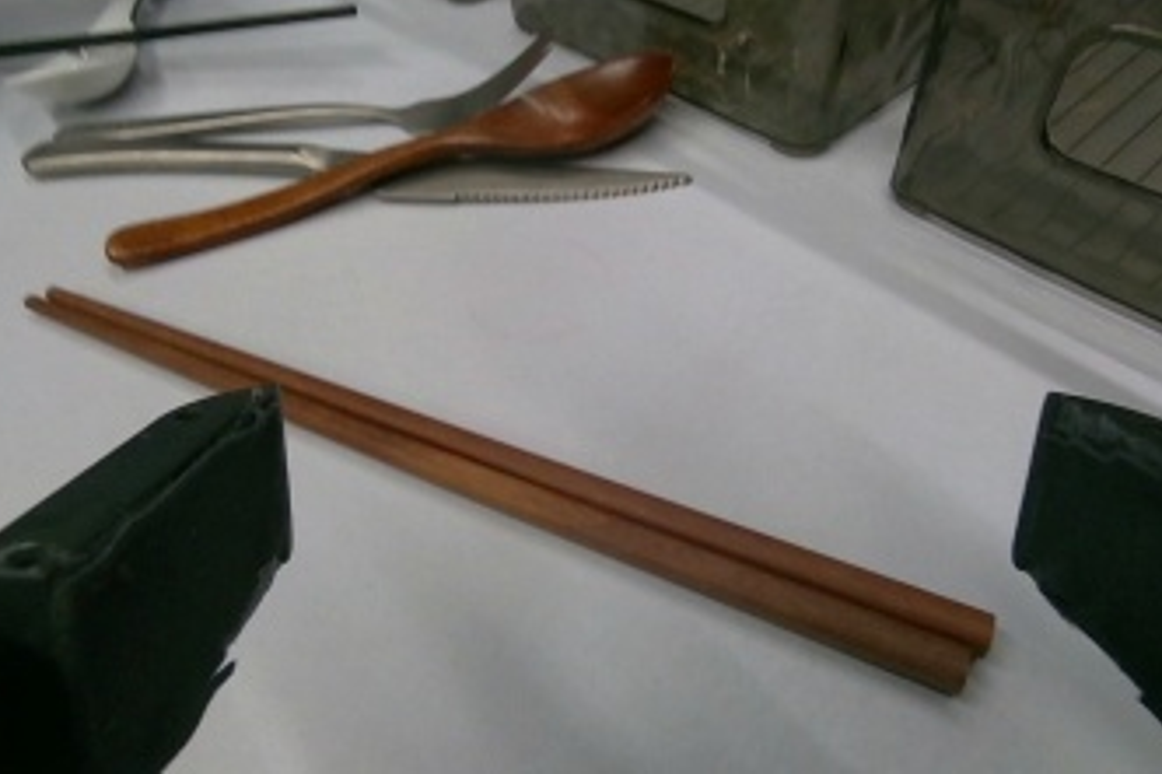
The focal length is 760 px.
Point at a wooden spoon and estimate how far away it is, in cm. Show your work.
Location: (586, 110)
Opposite edges: (119, 266), (670, 82)
Apparent size = √((670 − 119)² + (266 − 82)²) = 581 px
True size ≈ 17.8 cm
Distance from the camera = focal length × true size ÷ apparent size = 760 × 17.8 ÷ 581 = 23.3 cm
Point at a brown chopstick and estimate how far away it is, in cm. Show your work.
Location: (386, 432)
Opposite edges: (491, 506), (514, 451)
Apparent size = √((514 − 491)² + (506 − 451)²) = 60 px
True size ≈ 1.3 cm
Distance from the camera = focal length × true size ÷ apparent size = 760 × 1.3 ÷ 60 = 16.5 cm
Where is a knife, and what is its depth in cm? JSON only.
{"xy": [488, 183], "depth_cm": 23.6}
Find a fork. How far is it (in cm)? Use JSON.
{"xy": [428, 117], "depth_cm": 26.4}
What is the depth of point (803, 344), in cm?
18.4
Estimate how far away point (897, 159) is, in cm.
21.0
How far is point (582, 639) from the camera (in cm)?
14.1
